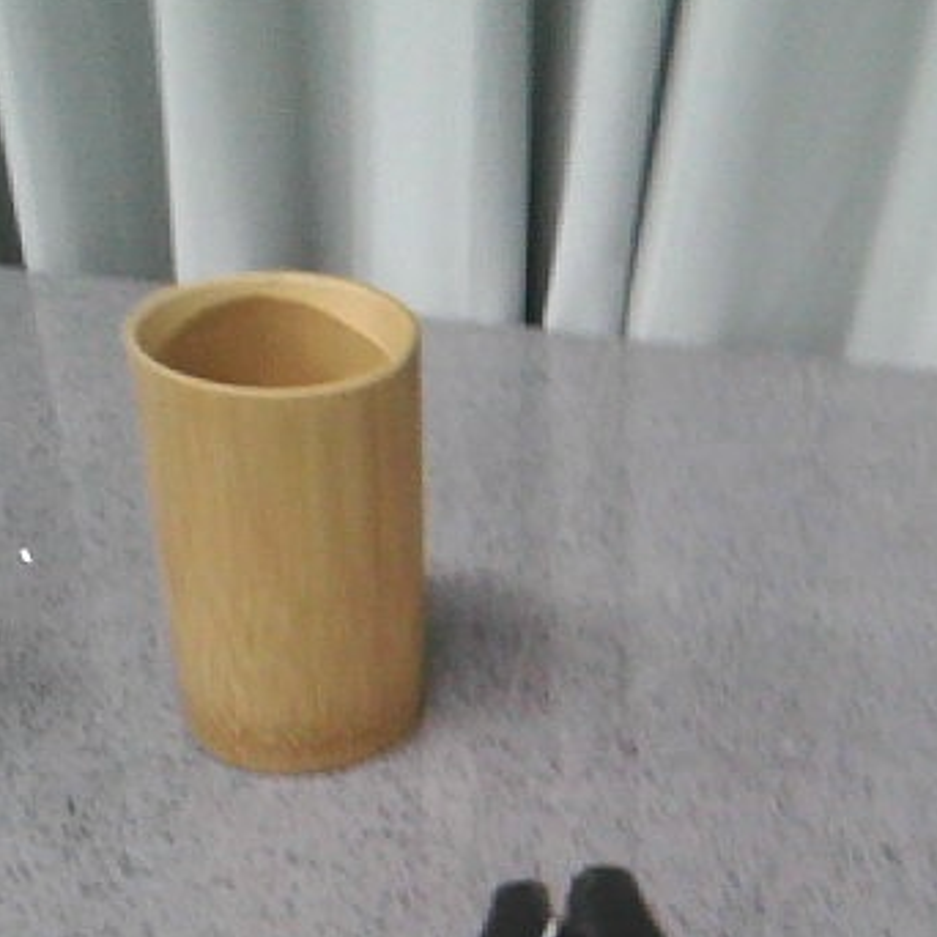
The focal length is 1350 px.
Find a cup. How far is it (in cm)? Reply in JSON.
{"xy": [300, 415], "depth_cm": 34.3}
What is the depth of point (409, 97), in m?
0.66
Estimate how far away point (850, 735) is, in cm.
44.6
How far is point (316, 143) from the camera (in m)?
0.70
